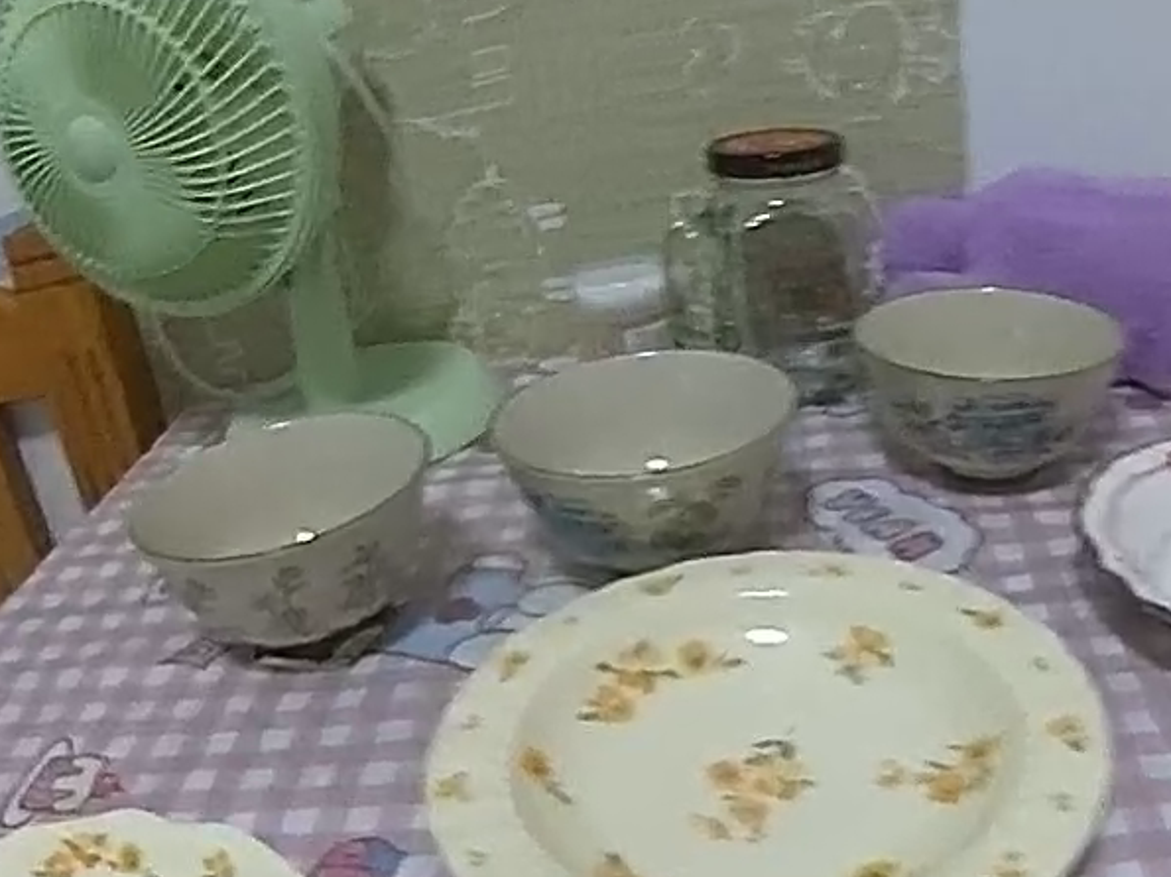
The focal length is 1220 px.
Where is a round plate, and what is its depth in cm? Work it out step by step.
Location: (788, 775)
Opposite edges: (428, 777), (1109, 777)
Span in pixels = 1109 − 428 = 681 px
Physical span ≈ 20.2 cm
Depth = focal length × physical span / span in pixels = 1220 × 20.2 / 681 = 36.2 cm
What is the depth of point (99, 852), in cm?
34.5
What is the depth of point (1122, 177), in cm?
66.6
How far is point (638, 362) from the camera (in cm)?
53.9
